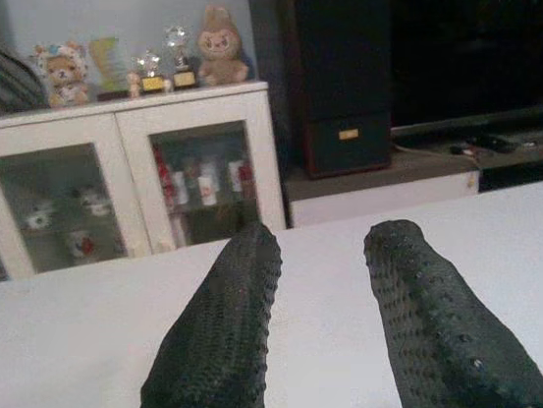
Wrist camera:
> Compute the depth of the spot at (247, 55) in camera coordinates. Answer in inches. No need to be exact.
about 46in
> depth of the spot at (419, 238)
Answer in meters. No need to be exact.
about 0.08m
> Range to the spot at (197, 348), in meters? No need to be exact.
about 0.06m
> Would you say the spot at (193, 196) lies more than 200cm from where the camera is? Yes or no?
no
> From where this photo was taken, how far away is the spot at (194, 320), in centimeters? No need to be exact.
about 7cm
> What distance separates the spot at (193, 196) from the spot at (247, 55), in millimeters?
about 453mm
